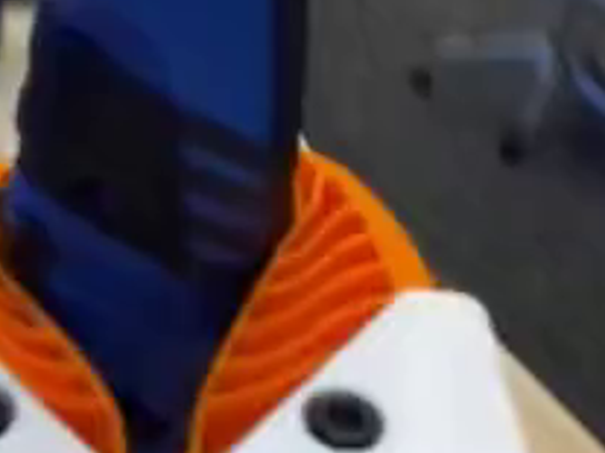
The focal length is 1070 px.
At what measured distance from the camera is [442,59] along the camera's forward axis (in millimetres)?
2997

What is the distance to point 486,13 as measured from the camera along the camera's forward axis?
3501 mm

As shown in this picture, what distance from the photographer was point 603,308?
228.7 centimetres

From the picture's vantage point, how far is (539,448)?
709 millimetres
